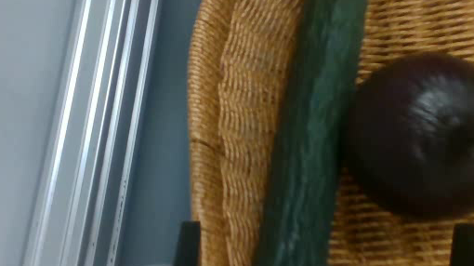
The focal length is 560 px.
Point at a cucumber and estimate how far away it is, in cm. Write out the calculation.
Location: (313, 138)
Opposite edges: (278, 128), (339, 138)
Size in the image = √((339 - 278)² + (138 - 128)²) = 62 px
True size ≈ 3.3 cm
Depth = focal length · true size / size in the image = 560 · 3.3 / 62 = 29.8 cm
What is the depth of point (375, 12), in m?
0.350
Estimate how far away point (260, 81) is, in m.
0.347
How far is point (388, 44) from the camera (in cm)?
34.0
